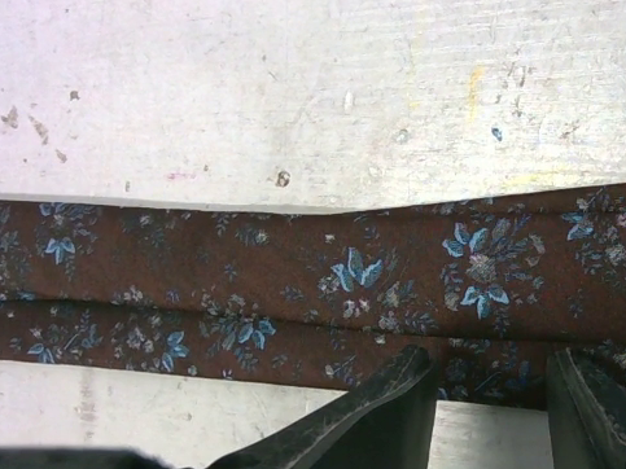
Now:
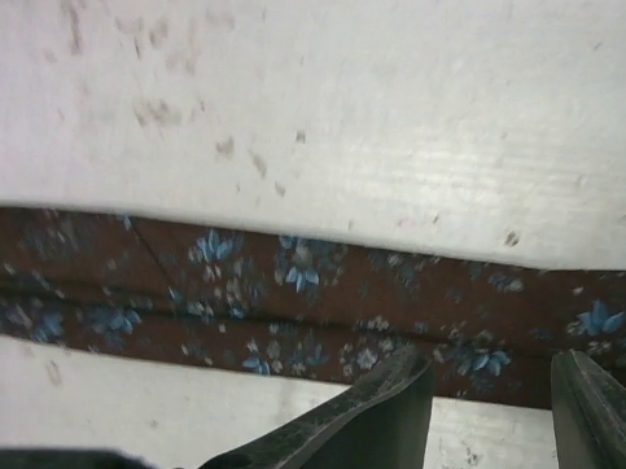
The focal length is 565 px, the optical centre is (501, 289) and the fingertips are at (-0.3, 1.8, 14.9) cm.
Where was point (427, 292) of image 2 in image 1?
[176, 253]
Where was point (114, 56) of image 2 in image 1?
out of view
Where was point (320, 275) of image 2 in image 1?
[76, 243]
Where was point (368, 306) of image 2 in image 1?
[122, 275]
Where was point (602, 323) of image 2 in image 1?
[358, 275]
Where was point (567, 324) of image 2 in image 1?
[319, 280]
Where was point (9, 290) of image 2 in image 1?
out of view
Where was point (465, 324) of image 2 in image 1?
[215, 287]
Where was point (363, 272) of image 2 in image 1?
[115, 236]
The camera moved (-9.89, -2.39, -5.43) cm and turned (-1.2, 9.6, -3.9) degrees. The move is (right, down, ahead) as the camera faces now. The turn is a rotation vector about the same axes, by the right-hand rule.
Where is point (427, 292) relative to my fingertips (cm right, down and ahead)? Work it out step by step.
Match in image 1: (176, 253)
Lens distortion: small
With the camera's turn undone = (176, 253) rotated by (1.2, -9.6, 3.9) degrees = (39, 208)
Shift in x = 39 - 427 = -388 px
Pixels from centre = 39 - 501 = -462 px
Depth = (focal length * move right - pixels from centre * move ahead) / shift = (565 * (-9.89) - (-462) * (-5.43)) / (-388) = (-5587.85 - 2508.66) / (-388) = -8096.51 / (-388) = 20.9 cm
Right of the camera = (x - centre x) * depth / focal length = (427 - 501) * 20.9 / 565 = -2.7 cm
Down from the camera = (y - centre y) * depth / focal length = (292 - 289) * 20.9 / 565 = 0.1 cm
From the fingertips = (right, down, depth) - fingertips = (-2.7, 0.1, 20.9) - (-0.3, 1.8, 14.9) = (-2.4, -1.7, 6.0) cm
Between the fingers? no
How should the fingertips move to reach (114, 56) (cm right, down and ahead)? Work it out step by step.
Match in image 1: out of view, so can't triangulate
Estimated depth: about 23.3 cm
Right of the camera: about -16.2 cm
Down from the camera: about -9.8 cm
From the fingertips = (right, down, depth) - fingertips = (-16.2, -9.8, 23.3) - (-0.3, 1.8, 14.9) = (-15.9, -11.6, 8.4) cm
Between the fingers? no
